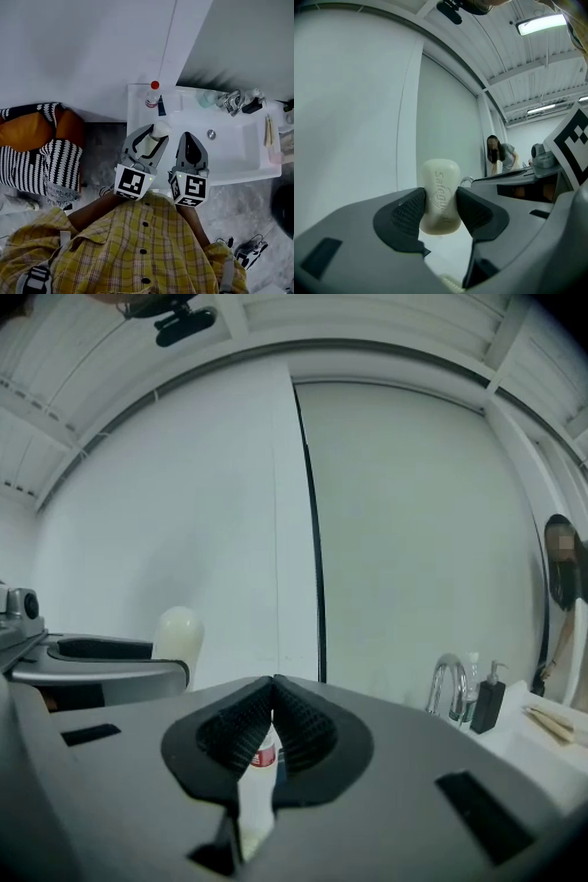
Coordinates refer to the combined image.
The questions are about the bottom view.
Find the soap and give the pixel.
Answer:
(177, 634)

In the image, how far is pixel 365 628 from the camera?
0.601 m

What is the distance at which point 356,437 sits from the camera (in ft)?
2.212

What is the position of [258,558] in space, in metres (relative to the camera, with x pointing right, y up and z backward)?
(-0.096, 0.079, -0.452)

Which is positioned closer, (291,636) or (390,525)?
(291,636)

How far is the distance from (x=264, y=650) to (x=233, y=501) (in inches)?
17.32

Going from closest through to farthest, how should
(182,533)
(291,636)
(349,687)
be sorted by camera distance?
(291,636), (182,533), (349,687)

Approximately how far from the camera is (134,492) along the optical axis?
0.543m

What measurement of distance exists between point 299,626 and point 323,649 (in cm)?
22.4

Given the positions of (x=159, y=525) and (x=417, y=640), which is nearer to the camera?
(x=159, y=525)

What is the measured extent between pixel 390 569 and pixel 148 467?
1148mm

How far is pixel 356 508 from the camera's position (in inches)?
25.24

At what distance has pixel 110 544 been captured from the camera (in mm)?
532

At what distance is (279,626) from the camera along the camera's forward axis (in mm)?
434

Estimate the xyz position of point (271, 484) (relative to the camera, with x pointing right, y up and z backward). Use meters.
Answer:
(-0.060, 0.309, -0.468)

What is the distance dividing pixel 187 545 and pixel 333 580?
0.509m

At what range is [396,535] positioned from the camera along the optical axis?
623mm

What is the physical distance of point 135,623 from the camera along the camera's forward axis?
0.481m
